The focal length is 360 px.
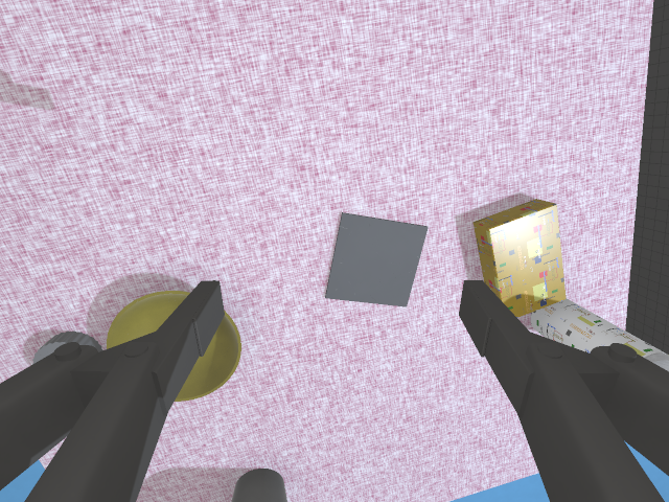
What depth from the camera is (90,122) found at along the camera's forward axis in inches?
12.04

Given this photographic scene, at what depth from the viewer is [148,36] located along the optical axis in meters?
0.29

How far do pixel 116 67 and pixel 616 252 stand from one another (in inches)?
22.30

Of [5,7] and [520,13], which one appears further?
[520,13]

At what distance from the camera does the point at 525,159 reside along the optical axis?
1.247 feet

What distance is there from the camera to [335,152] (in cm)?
34.6

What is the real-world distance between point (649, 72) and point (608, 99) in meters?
0.29

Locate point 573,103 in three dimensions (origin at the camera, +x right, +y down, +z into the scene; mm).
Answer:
(248, -153, 370)

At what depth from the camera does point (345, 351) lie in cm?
41.7

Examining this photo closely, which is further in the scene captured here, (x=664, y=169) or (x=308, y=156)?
(x=664, y=169)

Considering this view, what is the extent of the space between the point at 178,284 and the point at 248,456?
240mm

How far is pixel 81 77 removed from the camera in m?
0.29

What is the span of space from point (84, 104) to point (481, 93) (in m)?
0.36

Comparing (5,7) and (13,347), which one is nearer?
(5,7)

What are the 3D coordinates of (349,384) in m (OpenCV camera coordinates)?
(0.018, 0.162, 0.432)

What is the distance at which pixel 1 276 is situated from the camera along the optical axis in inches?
13.07

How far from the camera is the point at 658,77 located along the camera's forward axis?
0.54 metres
